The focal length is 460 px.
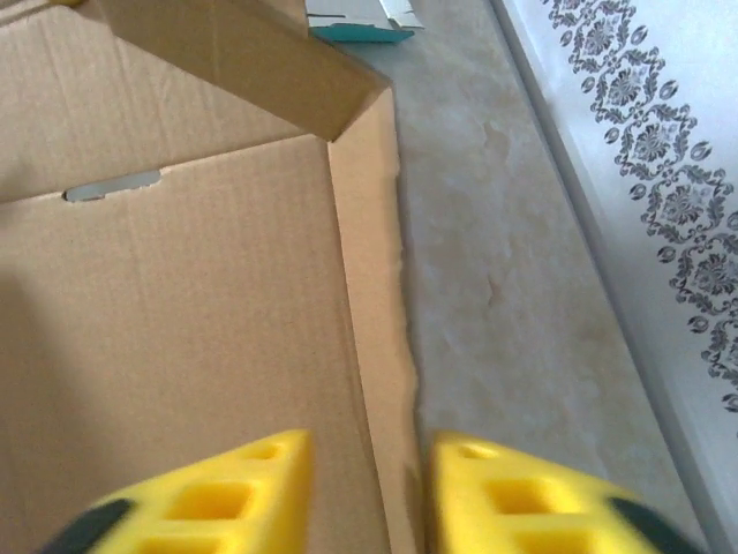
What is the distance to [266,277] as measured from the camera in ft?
0.439

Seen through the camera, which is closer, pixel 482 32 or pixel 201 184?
pixel 201 184

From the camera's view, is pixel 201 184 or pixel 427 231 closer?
pixel 201 184

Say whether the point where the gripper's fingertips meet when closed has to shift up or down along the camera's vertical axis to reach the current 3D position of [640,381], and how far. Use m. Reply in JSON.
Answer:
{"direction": "down", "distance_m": 0.044}

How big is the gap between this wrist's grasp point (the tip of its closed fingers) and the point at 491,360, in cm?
24.2

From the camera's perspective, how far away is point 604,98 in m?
0.411

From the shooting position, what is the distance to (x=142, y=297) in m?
0.143

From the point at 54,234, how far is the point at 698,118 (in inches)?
16.45

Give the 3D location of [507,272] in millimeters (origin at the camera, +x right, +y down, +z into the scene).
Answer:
(109, -7, 356)

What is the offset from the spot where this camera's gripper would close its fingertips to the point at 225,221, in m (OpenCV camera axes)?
(-0.043, -0.053, 0.039)

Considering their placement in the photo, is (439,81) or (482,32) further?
(482,32)

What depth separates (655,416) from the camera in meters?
0.360

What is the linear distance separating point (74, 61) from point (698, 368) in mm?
425

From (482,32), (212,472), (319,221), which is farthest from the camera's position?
(482,32)

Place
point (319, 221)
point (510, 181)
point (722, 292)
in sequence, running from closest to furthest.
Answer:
point (319, 221) → point (722, 292) → point (510, 181)

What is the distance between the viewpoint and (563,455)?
308 millimetres

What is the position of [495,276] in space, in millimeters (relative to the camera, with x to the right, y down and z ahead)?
(97, -4, 350)

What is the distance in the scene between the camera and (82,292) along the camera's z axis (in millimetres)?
148

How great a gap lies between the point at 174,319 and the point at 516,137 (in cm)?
37.6

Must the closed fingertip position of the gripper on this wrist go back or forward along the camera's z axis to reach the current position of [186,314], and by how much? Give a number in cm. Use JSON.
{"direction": "forward", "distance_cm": 4.8}

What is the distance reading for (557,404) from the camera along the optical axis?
1.061 feet

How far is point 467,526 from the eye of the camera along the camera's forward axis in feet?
0.202

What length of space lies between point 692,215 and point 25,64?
16.23 inches

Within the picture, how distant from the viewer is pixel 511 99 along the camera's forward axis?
1.468ft

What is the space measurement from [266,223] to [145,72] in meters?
0.055

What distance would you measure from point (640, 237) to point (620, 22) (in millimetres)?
190

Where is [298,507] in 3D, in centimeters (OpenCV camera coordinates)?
(-1.2, 3.9, 7.8)
